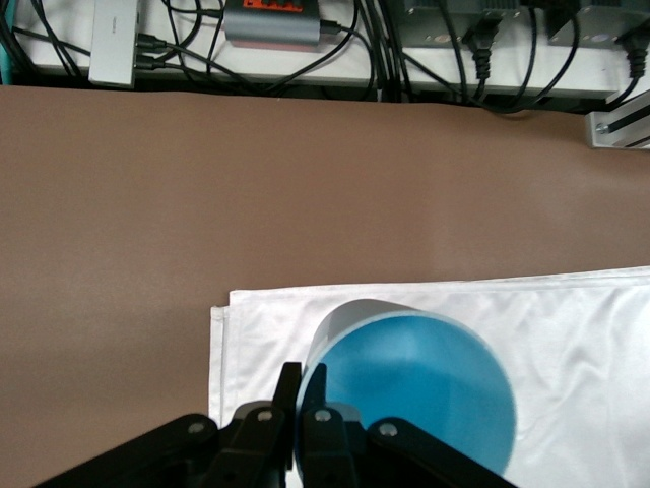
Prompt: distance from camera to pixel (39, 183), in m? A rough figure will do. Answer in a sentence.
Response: Pixel (39, 183) appears at a camera distance of 0.36 m.

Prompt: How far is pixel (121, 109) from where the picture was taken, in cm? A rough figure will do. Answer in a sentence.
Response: The estimated depth of pixel (121, 109) from the camera is 37 cm.

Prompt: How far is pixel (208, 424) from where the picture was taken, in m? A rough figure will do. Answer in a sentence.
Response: Measured from the camera, pixel (208, 424) is 0.11 m away.

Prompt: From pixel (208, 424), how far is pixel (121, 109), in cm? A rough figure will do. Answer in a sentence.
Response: The distance from pixel (208, 424) to pixel (121, 109) is 36 cm.

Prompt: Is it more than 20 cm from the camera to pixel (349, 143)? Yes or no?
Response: yes

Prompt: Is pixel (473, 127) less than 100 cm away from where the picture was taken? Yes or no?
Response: yes

